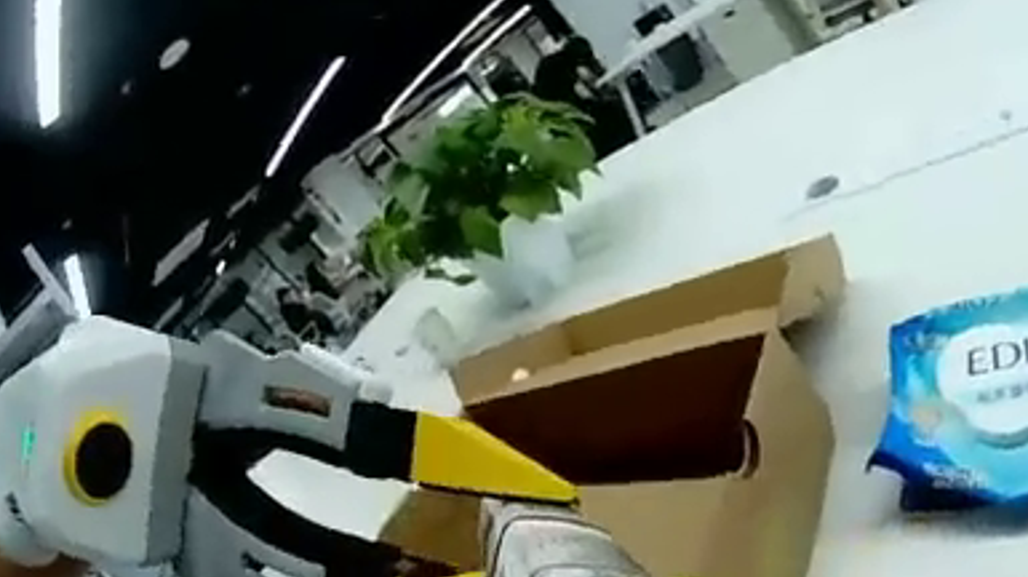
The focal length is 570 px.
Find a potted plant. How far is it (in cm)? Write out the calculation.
Pixel: (476, 204)
Edges: (394, 171), (560, 211)
Size in the image = sqrt((560 - 394)^2 + (211 - 171)^2) = 171 px
True size ≈ 23.7 cm
Depth = focal length * true size / size in the image = 570 * 23.7 / 171 = 79.0 cm
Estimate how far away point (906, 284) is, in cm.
35.2
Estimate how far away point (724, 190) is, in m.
0.693
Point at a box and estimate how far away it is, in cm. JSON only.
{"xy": [671, 404], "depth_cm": 34.5}
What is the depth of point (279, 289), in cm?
591.4
